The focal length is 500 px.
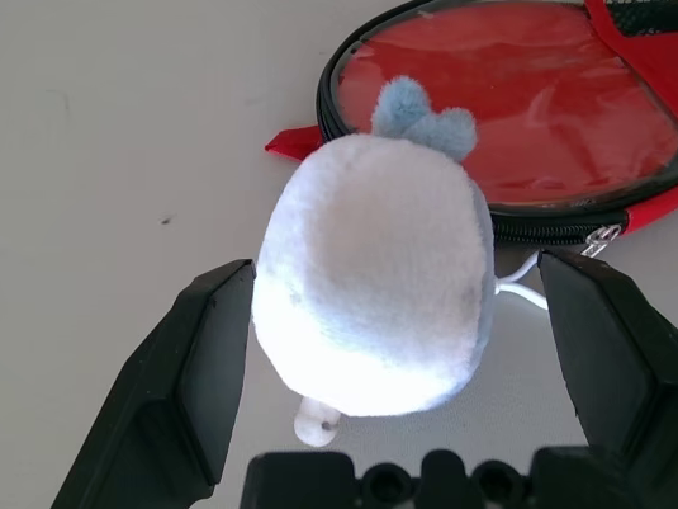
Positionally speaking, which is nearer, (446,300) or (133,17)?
(446,300)

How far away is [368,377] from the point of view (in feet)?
0.413

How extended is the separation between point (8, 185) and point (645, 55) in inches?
12.95

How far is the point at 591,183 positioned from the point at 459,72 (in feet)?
0.308

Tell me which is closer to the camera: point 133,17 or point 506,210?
point 506,210

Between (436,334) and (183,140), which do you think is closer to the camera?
(436,334)

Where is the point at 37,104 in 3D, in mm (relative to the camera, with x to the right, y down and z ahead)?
(-166, -83, 281)

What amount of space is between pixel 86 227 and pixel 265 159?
3.50 inches

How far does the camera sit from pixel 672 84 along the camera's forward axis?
0.239 metres

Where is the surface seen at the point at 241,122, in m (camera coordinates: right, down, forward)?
(-0.052, -0.071, 0.270)

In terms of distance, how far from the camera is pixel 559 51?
0.267 m

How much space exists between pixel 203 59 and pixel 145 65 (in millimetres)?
34

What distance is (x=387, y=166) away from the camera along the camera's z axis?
13.9 cm

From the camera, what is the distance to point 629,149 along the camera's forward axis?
224mm

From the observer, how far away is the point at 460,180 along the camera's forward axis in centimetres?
13.7

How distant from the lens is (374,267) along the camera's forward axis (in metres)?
0.127

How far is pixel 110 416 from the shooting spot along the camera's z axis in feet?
0.241
